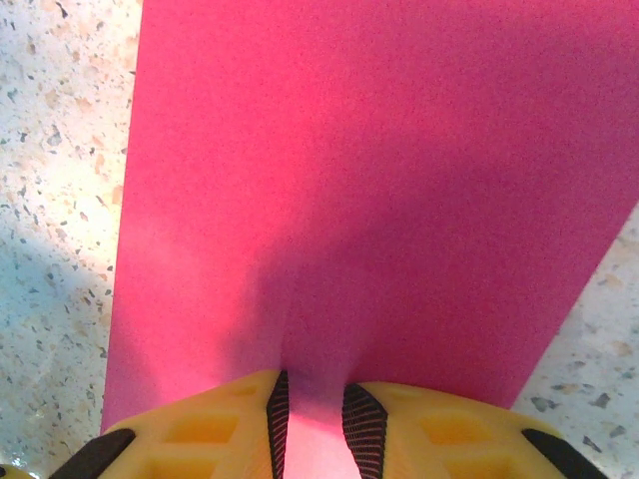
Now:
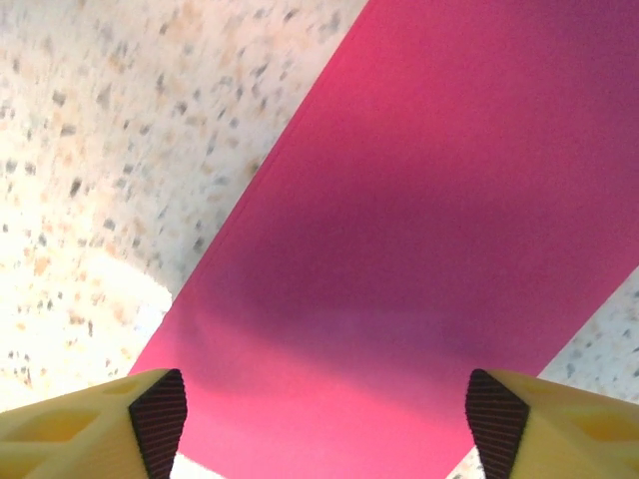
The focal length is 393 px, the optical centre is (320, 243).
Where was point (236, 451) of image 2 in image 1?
out of view
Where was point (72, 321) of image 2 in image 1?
out of view
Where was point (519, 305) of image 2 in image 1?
[323, 391]
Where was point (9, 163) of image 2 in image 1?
out of view
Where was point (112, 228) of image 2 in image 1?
out of view
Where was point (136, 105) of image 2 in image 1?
out of view
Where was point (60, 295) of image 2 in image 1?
out of view
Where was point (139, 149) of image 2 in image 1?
out of view
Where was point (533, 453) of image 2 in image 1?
on the gripper
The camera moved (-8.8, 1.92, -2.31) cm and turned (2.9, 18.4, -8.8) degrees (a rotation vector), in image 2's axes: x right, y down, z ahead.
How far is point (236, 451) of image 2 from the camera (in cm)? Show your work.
Match in image 1: out of view, so can't triangulate
Estimated depth ≈ 11.8 cm
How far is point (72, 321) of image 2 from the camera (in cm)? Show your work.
Match in image 1: out of view, so can't triangulate
Estimated depth ≈ 11.0 cm
